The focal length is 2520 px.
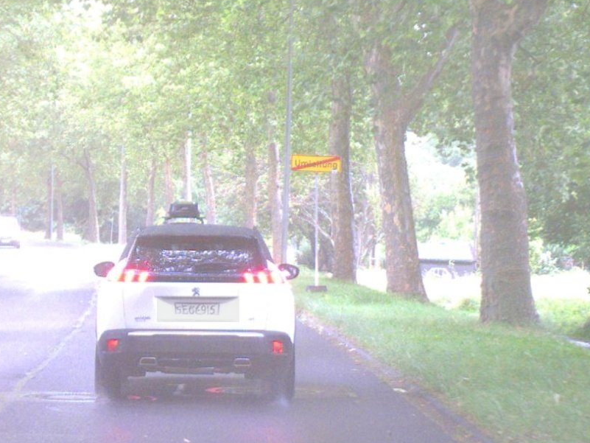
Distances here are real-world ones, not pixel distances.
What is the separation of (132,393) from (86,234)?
4.54ft

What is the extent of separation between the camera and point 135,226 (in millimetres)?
21295

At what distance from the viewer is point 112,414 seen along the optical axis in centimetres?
2049

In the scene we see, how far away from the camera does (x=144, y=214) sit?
69.6 ft

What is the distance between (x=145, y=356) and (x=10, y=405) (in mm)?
1228

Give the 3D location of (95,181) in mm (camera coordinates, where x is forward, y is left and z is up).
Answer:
(21278, 1685, 334)

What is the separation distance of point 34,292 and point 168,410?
1501 mm

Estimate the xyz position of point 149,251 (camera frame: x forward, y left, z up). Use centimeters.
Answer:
(2115, 121, -25)

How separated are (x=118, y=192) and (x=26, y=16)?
49.5 m

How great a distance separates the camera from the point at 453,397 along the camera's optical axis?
22692 millimetres

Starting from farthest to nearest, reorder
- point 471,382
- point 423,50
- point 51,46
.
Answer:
point 51,46, point 423,50, point 471,382

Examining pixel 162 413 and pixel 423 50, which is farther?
pixel 423 50

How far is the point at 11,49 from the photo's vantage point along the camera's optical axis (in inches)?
2850

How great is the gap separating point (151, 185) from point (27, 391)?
2.64 metres

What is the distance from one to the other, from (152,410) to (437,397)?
10.9 ft

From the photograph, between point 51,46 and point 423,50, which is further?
point 51,46

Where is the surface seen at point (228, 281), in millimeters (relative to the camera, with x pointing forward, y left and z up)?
(21136, 558, -498)

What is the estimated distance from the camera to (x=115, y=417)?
21.1 meters

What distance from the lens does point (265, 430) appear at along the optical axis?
18924 mm

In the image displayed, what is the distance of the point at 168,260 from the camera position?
69.5 ft

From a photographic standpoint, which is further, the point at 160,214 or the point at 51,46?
the point at 51,46

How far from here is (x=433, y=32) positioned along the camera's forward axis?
4643 cm

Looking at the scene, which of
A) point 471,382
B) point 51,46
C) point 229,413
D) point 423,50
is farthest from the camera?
point 51,46
